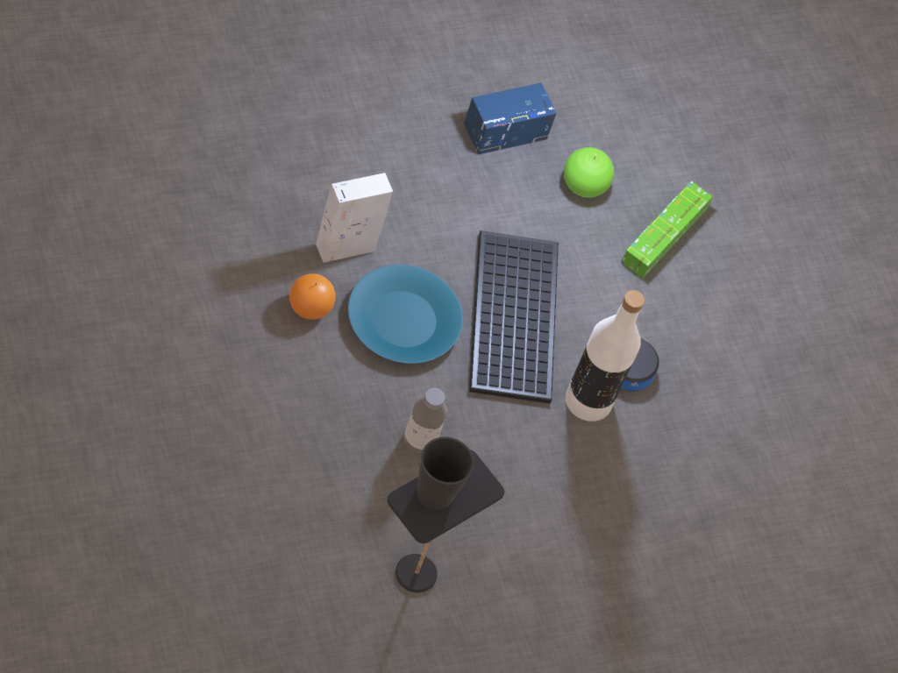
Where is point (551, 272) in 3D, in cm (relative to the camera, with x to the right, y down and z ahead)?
(16.5, -10.2, 435.0)

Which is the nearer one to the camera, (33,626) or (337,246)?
(33,626)

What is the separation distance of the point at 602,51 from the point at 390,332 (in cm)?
71.2

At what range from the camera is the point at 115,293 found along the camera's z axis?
13.767 ft

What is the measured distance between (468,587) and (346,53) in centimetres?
99.9

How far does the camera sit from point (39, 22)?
14.578 feet

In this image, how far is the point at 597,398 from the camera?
164.31 inches

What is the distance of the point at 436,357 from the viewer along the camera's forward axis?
13.837 feet

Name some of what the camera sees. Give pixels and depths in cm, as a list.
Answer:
- box (509, 118): 442.2 cm
- cup (443, 471): 381.8 cm

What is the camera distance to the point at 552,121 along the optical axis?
4464 mm

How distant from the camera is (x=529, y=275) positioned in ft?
14.24

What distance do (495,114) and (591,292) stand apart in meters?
0.34

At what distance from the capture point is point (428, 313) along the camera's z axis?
427.9 cm

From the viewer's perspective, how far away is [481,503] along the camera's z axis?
12.556 feet

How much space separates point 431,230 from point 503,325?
0.21 metres

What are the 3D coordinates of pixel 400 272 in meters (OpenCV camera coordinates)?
(-0.077, -0.101, 4.295)

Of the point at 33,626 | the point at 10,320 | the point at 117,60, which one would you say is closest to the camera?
the point at 33,626

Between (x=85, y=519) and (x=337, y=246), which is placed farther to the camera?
(x=337, y=246)
